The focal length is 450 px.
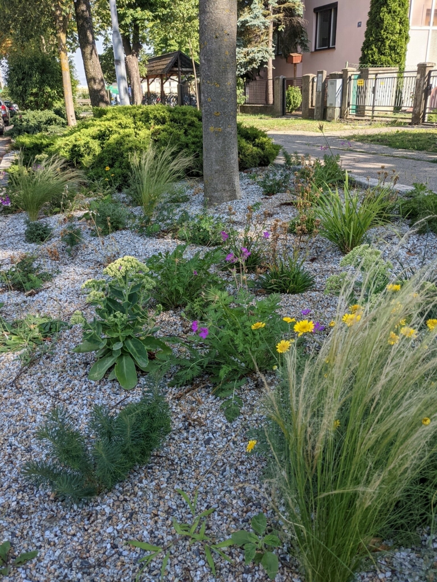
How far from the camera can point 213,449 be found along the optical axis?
2.01 meters

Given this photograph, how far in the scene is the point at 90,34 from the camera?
1201 centimetres

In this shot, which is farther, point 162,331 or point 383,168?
point 383,168

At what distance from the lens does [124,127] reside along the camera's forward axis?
6.97 metres

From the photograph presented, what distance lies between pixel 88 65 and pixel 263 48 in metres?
11.9

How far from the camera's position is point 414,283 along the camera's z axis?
1602 millimetres

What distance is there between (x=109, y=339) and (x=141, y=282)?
37 cm

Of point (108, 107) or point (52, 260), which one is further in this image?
point (108, 107)

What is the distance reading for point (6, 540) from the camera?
1.65 m

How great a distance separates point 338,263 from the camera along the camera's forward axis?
3674 millimetres

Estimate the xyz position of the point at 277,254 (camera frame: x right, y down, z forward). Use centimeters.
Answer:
(49, -31, 378)

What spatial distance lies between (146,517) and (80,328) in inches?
62.1

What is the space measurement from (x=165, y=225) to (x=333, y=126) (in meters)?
11.9

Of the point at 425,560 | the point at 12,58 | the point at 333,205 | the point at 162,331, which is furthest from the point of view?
the point at 12,58

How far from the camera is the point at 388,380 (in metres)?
1.30

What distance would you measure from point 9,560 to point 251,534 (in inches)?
33.8

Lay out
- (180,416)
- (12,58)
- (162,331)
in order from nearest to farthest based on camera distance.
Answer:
1. (180,416)
2. (162,331)
3. (12,58)

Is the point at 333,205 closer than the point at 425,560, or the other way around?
the point at 425,560

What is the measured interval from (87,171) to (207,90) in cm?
261

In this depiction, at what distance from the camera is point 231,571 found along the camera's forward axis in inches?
59.2

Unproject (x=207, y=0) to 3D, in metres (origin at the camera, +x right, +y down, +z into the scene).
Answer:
(-0.12, -3.04, 4.73)

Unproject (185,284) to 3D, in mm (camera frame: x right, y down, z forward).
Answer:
(-214, -44, 2969)

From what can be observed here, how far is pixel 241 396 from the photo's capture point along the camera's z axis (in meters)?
2.29
